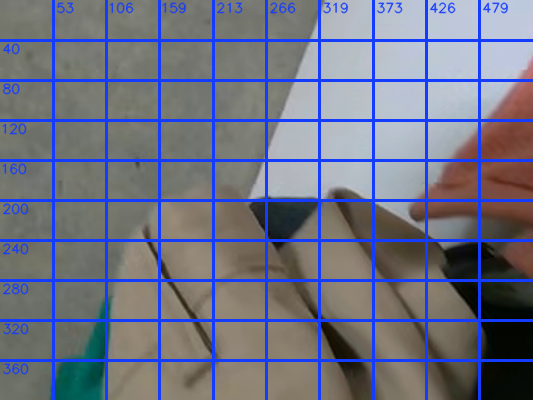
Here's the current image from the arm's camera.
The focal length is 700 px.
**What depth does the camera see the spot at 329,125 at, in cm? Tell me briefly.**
Depth: 48.2 cm.

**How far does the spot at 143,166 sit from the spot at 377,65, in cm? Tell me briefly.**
About 22.9 cm, straight-line.

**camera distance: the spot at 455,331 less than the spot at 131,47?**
Yes.

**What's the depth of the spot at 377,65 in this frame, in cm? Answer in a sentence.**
The camera is 43.5 cm from the spot at 377,65.

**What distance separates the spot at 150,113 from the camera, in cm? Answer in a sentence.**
I'd estimate 57.3 cm.

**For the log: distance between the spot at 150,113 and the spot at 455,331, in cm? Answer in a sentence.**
It comes to 42.3 cm.

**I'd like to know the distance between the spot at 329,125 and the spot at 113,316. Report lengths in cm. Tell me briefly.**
28.6 cm

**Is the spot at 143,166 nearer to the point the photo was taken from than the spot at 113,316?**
No.

